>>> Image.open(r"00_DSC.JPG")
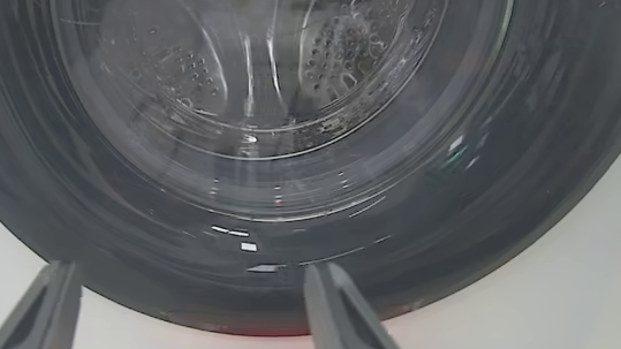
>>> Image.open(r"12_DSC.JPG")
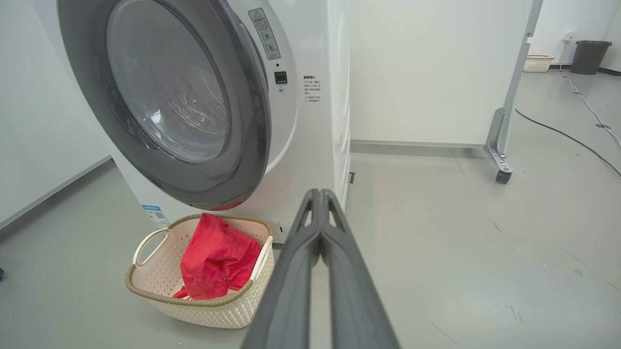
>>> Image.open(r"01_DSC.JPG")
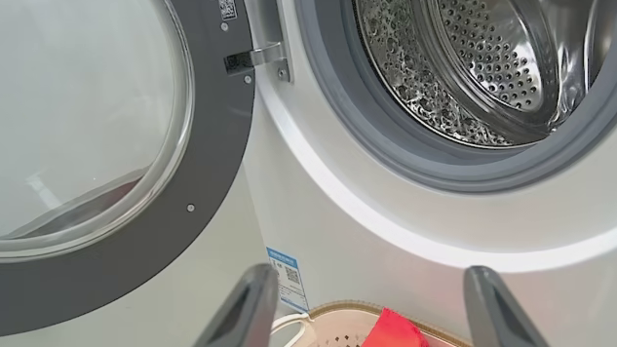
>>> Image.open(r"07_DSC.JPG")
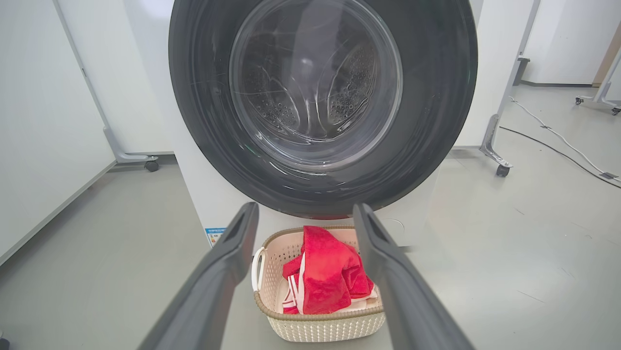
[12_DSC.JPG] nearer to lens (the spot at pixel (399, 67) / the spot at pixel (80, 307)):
spot at pixel (80, 307)
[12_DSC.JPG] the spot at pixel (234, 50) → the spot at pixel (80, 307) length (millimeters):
738
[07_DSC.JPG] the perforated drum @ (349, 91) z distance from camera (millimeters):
461
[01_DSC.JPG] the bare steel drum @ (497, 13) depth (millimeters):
748
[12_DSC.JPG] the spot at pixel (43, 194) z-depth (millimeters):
894
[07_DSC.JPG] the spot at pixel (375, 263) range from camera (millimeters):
78
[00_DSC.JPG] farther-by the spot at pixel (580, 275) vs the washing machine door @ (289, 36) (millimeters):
95
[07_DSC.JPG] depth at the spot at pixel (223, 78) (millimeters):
420
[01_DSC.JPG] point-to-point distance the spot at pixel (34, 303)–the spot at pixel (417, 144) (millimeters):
391
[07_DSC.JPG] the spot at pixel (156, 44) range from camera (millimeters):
382
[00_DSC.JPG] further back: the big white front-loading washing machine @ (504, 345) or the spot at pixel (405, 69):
big white front-loading washing machine @ (504, 345)
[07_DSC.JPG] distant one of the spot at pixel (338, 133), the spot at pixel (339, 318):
spot at pixel (338, 133)
